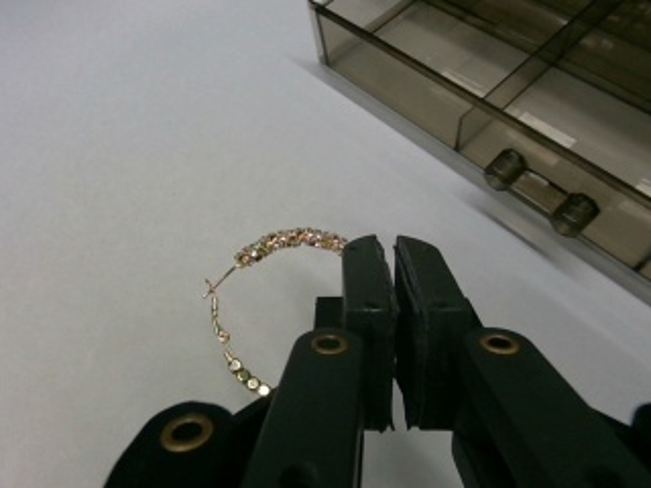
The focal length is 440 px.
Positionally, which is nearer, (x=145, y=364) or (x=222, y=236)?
(x=145, y=364)

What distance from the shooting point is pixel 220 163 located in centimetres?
17.6

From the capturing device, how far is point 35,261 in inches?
6.47

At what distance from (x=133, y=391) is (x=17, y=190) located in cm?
10.6

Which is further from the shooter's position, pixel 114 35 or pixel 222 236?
pixel 114 35

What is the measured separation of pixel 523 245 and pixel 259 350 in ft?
0.30

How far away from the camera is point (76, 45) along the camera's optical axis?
0.23 m

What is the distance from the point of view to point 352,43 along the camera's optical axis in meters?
0.17

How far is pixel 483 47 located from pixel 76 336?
0.19 m

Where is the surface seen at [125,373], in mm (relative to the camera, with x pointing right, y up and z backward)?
(-61, -40, -138)

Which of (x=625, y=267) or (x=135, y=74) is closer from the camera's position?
(x=625, y=267)

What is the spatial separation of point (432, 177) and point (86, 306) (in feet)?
0.42

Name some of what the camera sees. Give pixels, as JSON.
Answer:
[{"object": "gold hoop earring", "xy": [253, 253]}]

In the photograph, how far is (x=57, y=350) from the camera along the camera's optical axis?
0.14m

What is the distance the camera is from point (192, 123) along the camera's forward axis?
0.19m

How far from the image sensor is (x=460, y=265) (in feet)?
0.46

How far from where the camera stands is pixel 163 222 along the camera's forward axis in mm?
165

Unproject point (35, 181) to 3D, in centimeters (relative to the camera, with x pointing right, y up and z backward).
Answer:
(-11.8, 2.5, -18.5)
